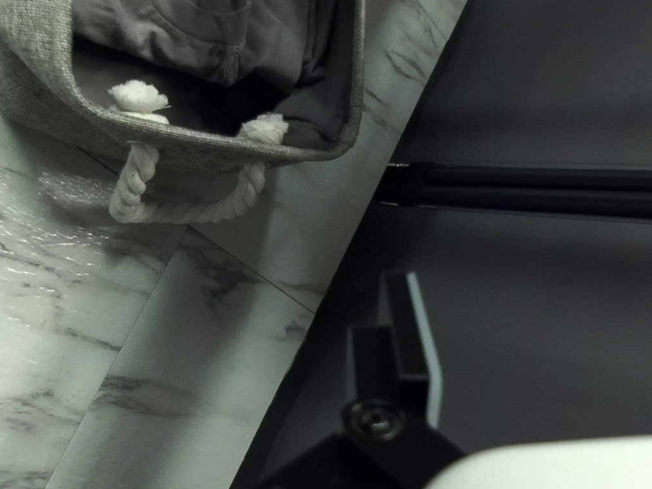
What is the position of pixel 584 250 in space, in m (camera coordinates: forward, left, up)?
(0.517, -0.195, -0.005)

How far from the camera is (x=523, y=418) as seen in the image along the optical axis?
0.487 metres

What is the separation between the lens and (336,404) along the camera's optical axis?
568 millimetres

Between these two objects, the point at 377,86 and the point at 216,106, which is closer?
the point at 216,106

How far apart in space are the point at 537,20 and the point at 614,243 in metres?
0.259

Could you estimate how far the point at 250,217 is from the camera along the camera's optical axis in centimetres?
54.9

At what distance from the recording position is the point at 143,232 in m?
0.487

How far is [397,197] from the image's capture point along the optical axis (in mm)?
652

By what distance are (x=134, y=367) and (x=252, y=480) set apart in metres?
0.159

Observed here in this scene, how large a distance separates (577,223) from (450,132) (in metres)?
0.177

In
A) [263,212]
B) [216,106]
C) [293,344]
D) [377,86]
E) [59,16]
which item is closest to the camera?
[59,16]

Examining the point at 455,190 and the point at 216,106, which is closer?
the point at 216,106

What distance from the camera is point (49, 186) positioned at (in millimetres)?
439

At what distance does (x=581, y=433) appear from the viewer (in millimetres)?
457

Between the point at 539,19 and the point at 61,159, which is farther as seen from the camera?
the point at 539,19

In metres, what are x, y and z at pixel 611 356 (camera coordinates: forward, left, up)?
(0.470, -0.197, -0.078)

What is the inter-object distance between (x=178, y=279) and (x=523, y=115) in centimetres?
33.9

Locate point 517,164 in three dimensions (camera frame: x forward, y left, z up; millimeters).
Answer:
(600, -166, 69)

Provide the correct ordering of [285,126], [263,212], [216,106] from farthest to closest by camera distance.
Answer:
[263,212] > [216,106] > [285,126]

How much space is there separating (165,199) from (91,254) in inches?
2.49

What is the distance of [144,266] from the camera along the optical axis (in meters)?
0.490

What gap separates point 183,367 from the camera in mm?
520

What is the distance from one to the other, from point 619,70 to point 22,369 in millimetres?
515
